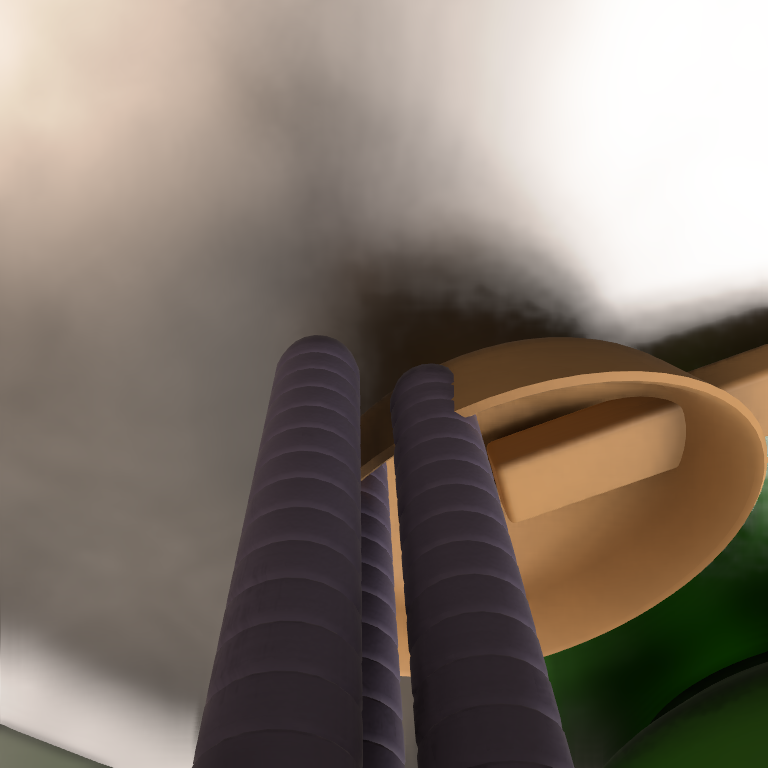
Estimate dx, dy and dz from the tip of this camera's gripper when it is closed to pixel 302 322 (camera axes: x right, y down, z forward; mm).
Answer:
(-17, -18, 21)

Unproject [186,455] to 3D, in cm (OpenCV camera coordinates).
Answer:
(-5.7, 2.1, 18.3)

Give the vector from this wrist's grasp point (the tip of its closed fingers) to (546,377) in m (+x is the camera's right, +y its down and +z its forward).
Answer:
(0.034, -0.004, -0.024)

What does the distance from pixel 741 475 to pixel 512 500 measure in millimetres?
56

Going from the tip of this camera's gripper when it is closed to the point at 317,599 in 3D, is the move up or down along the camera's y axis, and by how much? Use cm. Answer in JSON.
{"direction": "down", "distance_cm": 2.2}

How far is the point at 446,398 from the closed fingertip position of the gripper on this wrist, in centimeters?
2.6

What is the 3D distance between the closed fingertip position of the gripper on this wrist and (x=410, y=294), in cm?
3.4

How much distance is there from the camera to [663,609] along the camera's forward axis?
0.243 m

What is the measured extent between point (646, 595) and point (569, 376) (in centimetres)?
10.6

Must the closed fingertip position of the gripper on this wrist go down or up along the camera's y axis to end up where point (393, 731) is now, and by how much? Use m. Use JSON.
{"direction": "down", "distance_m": 0.044}

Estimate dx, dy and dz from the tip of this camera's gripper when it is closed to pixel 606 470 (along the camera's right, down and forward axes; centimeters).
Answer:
(6.3, 2.0, 2.9)

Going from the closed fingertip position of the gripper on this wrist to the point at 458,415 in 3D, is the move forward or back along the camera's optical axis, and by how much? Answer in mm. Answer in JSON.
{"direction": "back", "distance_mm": 25}

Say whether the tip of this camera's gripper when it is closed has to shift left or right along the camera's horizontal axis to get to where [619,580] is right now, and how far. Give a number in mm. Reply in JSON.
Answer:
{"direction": "right", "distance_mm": 76}

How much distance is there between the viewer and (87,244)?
14.7 cm

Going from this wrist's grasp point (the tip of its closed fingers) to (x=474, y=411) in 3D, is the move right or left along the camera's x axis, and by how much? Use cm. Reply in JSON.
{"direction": "right", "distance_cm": 2.1}

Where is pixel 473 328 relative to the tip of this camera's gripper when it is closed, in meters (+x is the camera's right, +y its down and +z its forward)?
(0.028, -0.017, 0.026)

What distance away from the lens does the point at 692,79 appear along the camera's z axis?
137 mm

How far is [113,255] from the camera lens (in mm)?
148

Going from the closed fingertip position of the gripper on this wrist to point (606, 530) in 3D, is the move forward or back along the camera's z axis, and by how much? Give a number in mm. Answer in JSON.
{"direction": "forward", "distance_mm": 56}

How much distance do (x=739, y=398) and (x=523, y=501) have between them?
60mm
